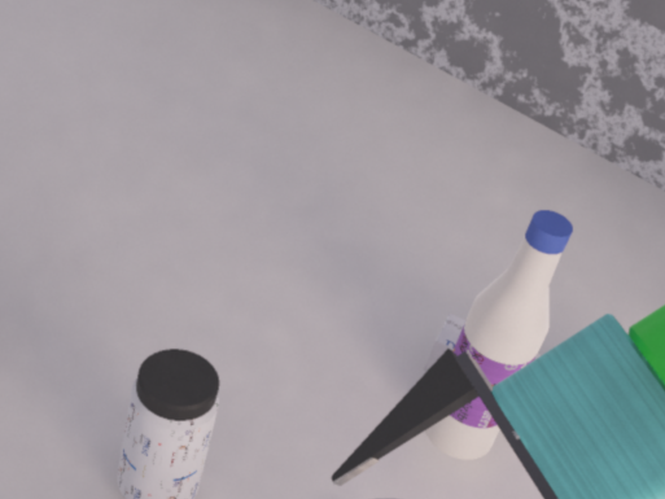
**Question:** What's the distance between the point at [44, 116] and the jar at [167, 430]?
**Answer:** 515mm.

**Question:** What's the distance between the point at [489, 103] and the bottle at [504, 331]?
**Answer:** 592mm.

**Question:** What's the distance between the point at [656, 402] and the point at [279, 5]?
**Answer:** 1067mm.

